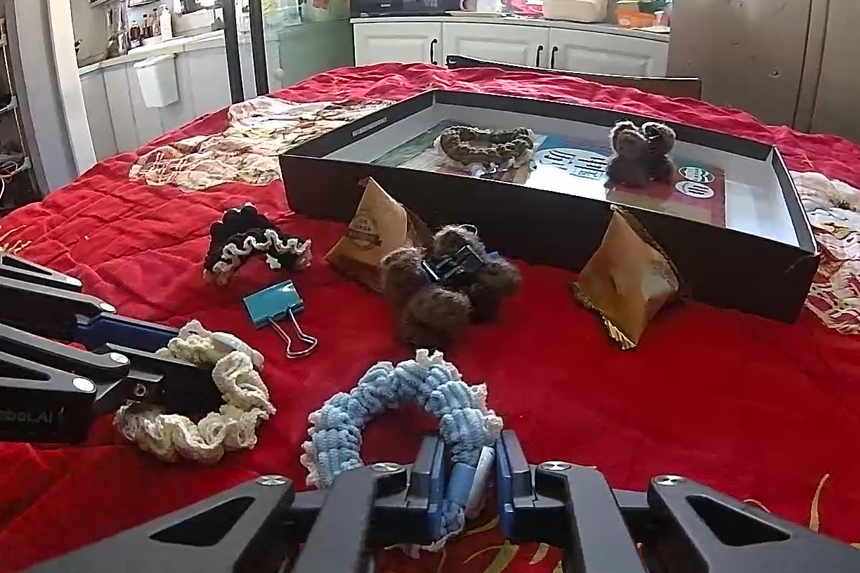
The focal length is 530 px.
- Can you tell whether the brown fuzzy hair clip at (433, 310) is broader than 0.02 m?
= Yes
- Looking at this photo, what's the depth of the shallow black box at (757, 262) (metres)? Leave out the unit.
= 0.224
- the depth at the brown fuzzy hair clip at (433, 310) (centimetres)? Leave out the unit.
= 20.6
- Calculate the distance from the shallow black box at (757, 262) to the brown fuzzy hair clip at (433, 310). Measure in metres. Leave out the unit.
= 0.155
